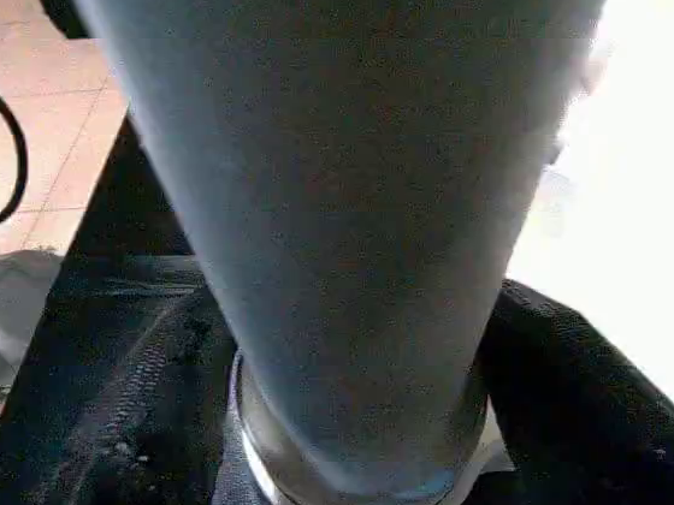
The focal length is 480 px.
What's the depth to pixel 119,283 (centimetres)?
approximately 18.2 centimetres
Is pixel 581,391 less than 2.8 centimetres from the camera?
no
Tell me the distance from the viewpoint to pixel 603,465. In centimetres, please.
approximately 6.3 centimetres
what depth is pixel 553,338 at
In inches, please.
approximately 3.0 inches
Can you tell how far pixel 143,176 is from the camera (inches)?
approximately 8.6 inches
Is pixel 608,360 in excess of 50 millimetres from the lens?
yes
